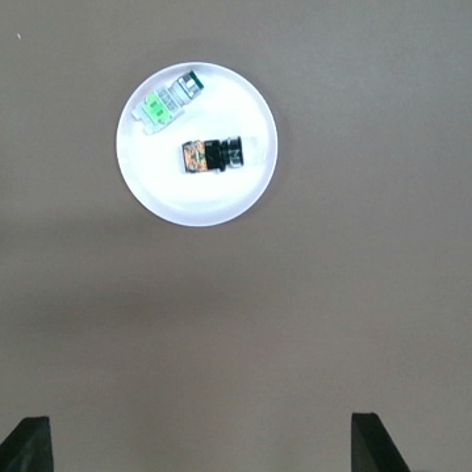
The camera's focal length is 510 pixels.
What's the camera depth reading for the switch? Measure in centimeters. 57.2
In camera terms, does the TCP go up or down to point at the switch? up
